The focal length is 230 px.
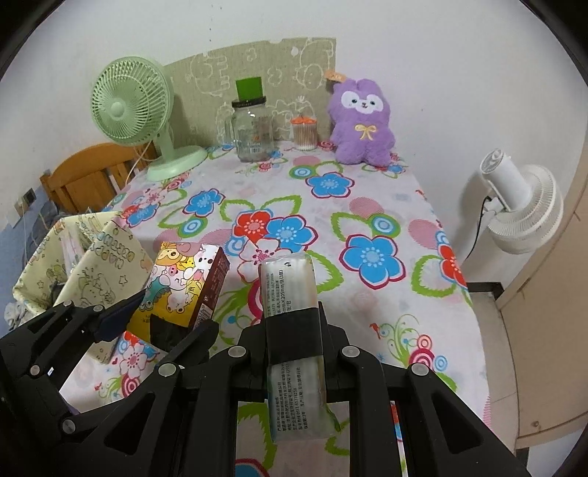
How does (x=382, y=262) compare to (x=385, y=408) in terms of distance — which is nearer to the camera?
(x=385, y=408)

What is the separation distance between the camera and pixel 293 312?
7.8 centimetres

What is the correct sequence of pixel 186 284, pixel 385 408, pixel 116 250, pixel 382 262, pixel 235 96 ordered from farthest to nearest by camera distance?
pixel 235 96 > pixel 382 262 > pixel 116 250 > pixel 186 284 > pixel 385 408

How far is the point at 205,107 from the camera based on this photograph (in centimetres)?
49.1

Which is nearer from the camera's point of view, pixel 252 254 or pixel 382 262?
pixel 382 262

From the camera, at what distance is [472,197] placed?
570 millimetres

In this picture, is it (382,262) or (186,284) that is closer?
(186,284)

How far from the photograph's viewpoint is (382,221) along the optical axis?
0.991 ft

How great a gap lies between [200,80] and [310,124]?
12.89 inches

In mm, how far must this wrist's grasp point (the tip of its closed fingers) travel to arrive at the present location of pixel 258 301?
107

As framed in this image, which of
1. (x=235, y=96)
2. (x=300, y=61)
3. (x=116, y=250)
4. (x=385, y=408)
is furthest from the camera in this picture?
(x=235, y=96)

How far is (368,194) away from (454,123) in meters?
0.414

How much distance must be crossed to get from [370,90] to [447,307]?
0.456 meters

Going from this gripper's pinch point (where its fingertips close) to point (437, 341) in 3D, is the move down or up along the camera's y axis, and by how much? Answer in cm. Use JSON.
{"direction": "down", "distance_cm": 5.3}

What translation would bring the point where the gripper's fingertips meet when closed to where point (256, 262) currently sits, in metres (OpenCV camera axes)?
(-0.043, -0.024, 0.136)

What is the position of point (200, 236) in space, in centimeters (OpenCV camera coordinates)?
(-13.1, -2.1, 30.5)

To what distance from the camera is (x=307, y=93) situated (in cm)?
45.3

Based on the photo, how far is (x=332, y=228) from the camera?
0.298m

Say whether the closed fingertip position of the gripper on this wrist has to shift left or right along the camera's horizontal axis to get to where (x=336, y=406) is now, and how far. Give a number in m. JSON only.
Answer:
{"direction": "right", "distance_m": 0.035}

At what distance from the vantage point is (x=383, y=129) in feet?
1.267

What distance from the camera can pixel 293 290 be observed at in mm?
83

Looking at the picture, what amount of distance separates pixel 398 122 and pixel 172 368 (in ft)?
2.079

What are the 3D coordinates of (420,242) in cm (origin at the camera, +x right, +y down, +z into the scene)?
(17.3, -1.2, 27.1)

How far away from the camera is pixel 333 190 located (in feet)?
1.185

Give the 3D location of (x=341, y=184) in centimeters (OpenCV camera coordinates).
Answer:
(8.5, -11.7, 37.5)

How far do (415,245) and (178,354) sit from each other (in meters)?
0.286

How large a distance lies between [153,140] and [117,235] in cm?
56.4
